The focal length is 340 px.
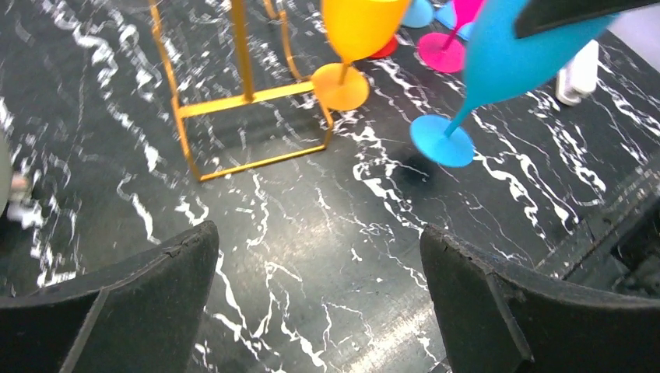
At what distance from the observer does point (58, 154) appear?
35.2 cm

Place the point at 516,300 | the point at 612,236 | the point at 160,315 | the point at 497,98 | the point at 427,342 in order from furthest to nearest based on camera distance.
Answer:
the point at 612,236, the point at 427,342, the point at 497,98, the point at 160,315, the point at 516,300

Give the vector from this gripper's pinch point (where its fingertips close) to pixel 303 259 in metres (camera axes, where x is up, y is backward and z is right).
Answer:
(-0.054, -0.198, -0.018)

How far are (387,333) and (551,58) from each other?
0.273 metres

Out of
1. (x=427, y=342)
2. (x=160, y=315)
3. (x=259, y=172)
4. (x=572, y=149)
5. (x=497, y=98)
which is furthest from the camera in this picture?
(x=572, y=149)

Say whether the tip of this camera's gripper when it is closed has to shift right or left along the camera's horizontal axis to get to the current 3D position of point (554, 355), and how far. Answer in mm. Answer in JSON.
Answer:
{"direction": "right", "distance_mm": 46}

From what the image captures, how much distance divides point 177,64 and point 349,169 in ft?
0.824

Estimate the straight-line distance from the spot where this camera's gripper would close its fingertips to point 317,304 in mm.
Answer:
207

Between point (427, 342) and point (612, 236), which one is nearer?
point (427, 342)

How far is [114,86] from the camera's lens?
1.284 feet

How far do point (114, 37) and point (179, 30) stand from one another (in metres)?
0.078

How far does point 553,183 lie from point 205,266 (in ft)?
1.487

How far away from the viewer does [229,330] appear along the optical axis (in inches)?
12.33

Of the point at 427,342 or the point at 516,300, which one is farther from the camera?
the point at 427,342

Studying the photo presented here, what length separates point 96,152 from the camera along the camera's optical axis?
35.8 cm

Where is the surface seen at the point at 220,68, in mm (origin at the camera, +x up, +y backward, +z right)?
(153, -422, -130)

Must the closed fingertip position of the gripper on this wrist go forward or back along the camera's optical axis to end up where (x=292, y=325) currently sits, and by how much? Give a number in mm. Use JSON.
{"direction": "forward", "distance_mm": 173}

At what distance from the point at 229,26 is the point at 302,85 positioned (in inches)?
6.65

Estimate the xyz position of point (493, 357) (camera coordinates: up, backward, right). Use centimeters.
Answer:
(-4.3, -8.6, 4.4)

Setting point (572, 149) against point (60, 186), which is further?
point (572, 149)

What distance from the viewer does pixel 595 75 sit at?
0.462 meters

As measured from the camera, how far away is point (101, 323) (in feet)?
0.231

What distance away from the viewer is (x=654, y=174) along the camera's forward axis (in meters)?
0.457

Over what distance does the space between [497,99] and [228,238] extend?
0.926 ft

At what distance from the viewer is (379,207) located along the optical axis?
381 mm

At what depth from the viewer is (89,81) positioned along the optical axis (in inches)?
15.31

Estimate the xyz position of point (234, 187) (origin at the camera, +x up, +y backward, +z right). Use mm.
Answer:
(2, -366, -97)
